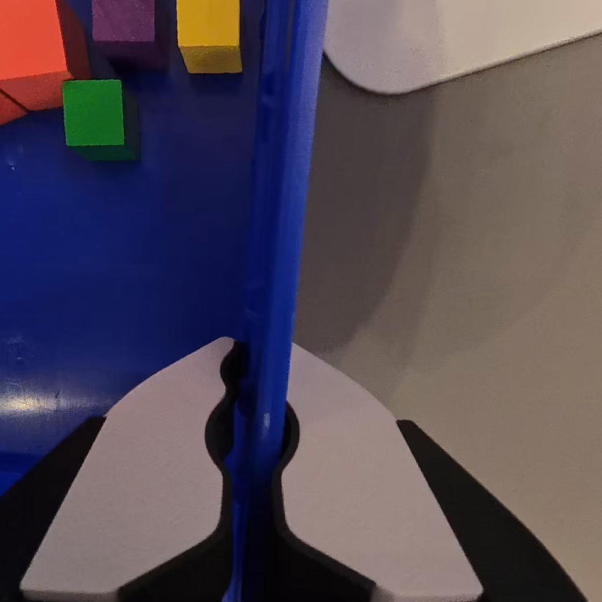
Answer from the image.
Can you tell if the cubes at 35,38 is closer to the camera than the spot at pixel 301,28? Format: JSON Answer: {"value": false}
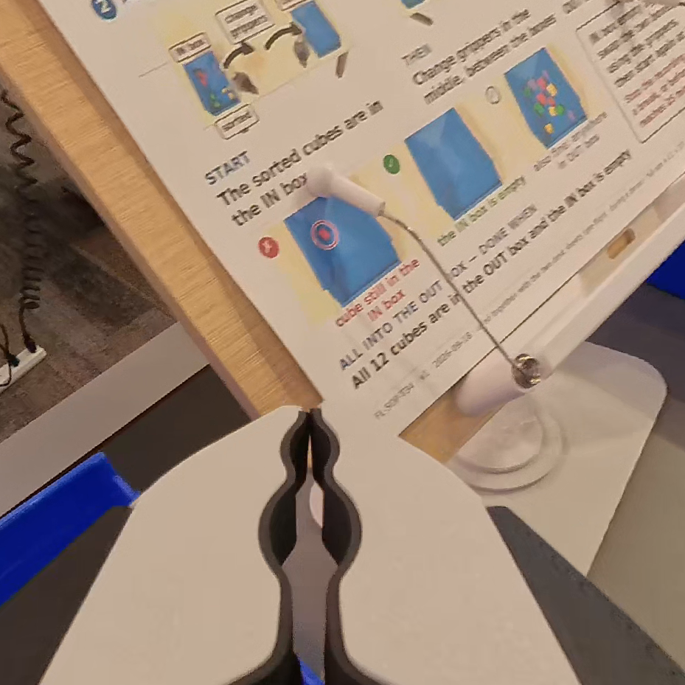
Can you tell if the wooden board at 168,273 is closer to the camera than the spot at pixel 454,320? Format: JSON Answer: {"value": true}
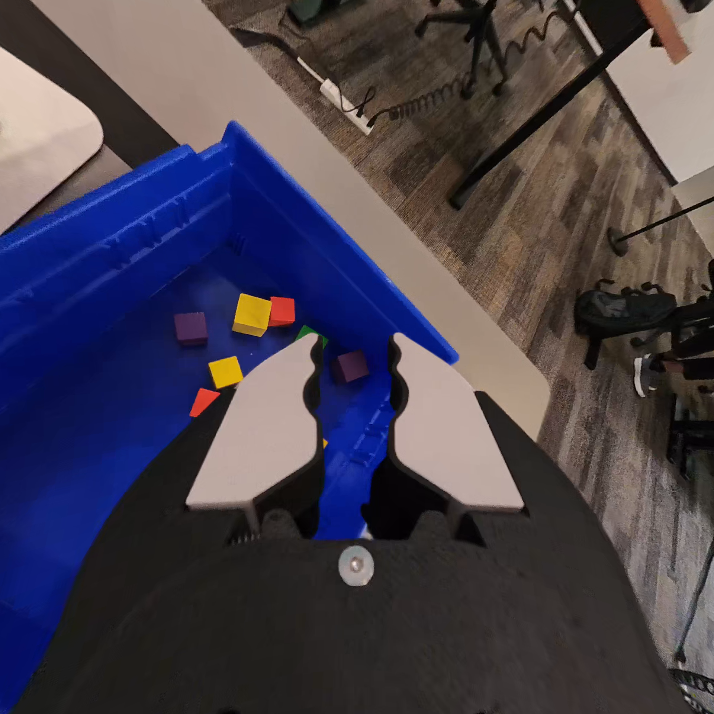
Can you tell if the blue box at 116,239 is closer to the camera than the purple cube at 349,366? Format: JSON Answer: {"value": true}
